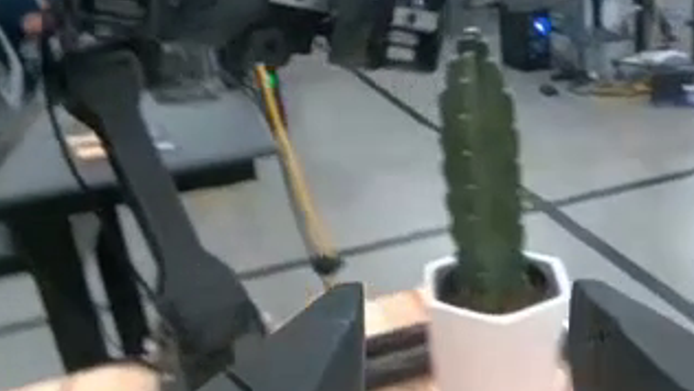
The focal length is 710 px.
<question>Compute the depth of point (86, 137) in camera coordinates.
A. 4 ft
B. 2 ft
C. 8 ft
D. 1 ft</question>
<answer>A. 4 ft</answer>
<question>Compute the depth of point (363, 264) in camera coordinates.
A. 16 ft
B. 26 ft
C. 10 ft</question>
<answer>C. 10 ft</answer>
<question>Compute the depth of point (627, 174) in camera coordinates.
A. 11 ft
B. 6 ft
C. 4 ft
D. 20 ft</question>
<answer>A. 11 ft</answer>
